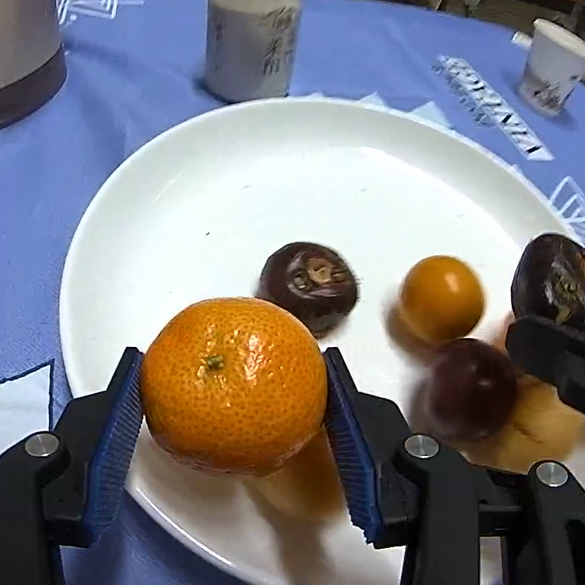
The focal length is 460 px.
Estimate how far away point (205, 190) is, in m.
0.231
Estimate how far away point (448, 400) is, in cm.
13.9
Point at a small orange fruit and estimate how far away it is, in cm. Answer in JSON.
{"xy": [441, 299], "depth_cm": 16.5}
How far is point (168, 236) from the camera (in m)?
0.211
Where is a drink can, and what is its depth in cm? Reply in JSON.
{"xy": [252, 33], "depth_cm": 27.3}
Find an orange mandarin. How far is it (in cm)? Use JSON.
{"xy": [233, 385], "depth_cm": 9.4}
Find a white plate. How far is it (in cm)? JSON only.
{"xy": [232, 154], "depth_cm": 24.3}
